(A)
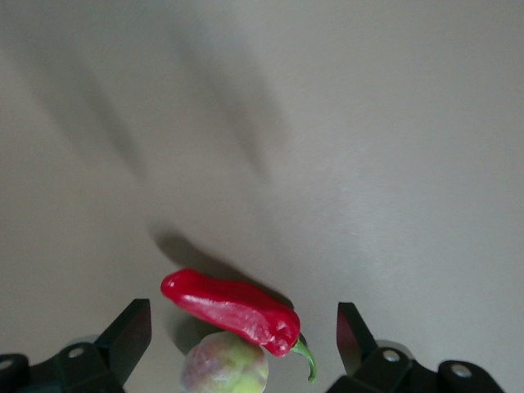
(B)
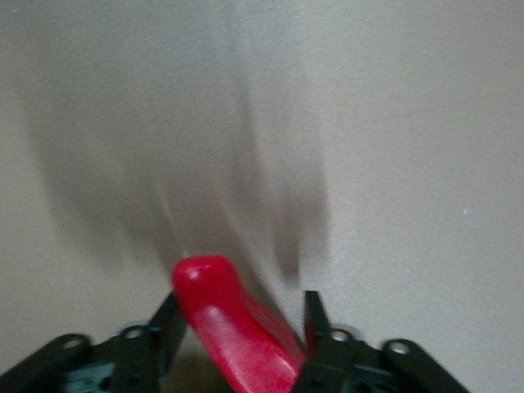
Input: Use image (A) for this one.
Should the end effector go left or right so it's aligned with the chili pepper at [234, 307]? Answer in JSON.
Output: {"estimate": "left"}
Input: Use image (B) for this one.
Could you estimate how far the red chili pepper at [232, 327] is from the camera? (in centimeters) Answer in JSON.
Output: {"estimate_cm": 13.1}
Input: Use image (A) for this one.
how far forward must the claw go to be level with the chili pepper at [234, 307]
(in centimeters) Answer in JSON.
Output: {"estimate_cm": 8.0}
